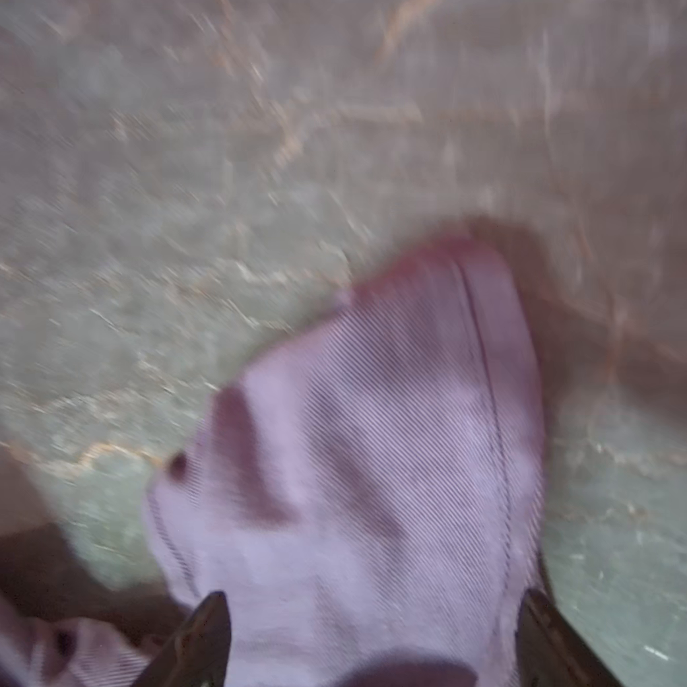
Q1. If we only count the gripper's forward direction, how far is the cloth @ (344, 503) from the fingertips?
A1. The cloth @ (344, 503): 67 millimeters.

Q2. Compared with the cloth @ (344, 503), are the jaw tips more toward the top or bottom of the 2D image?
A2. The jaw tips are nearer the bottom of the 2D image than the cloth @ (344, 503).

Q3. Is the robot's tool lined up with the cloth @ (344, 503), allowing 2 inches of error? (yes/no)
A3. Yes.

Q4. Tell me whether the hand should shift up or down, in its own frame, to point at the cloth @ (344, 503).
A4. Go down.

